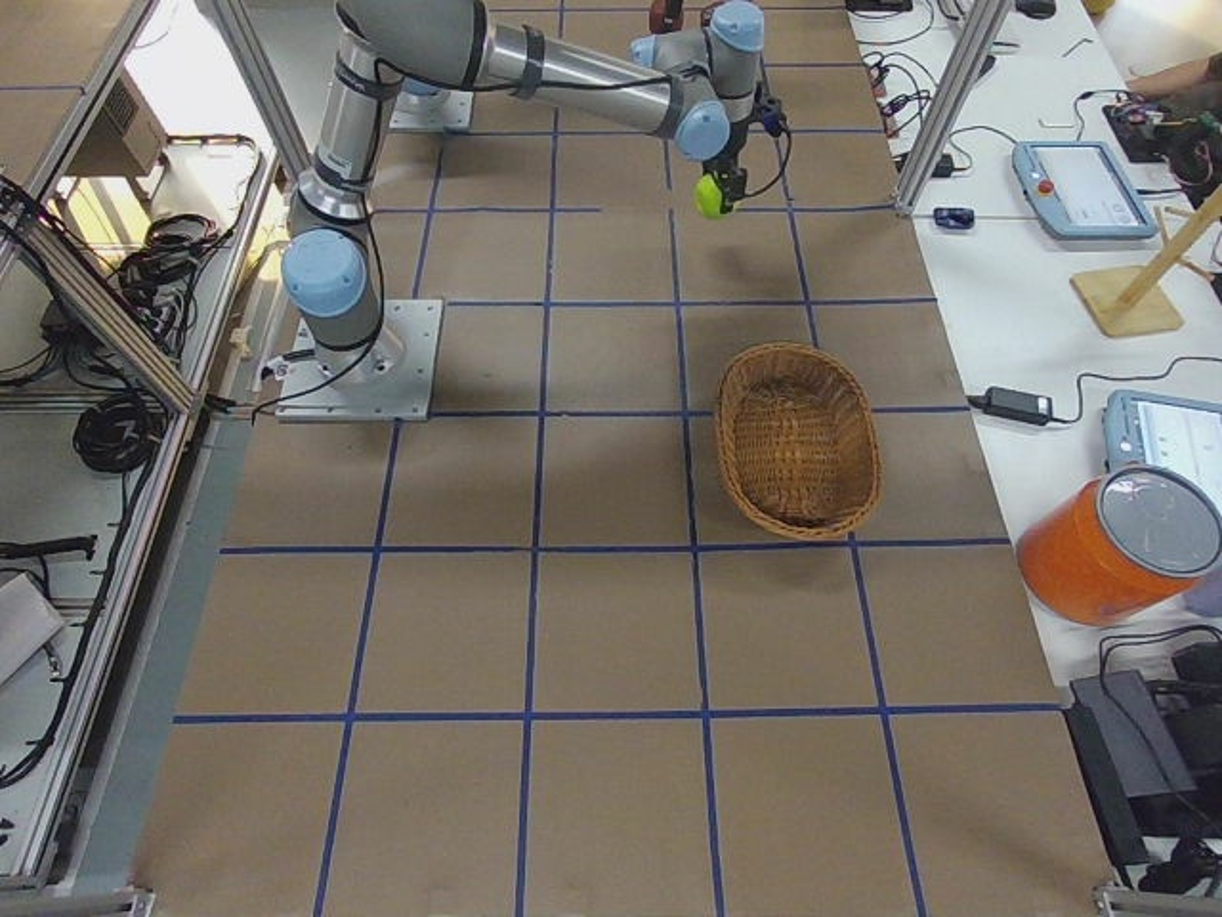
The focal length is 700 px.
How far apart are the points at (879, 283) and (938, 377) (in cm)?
22.3
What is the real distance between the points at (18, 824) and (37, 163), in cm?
137.9
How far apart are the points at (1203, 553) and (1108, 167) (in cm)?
103.7
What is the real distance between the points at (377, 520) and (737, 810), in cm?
66.0
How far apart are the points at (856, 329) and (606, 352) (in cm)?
45.4
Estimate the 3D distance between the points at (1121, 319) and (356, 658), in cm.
149.8
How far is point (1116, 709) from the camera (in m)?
0.94
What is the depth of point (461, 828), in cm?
88.4
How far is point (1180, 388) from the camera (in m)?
1.29
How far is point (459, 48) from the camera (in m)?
0.78
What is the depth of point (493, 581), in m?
1.04
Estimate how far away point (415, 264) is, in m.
1.35
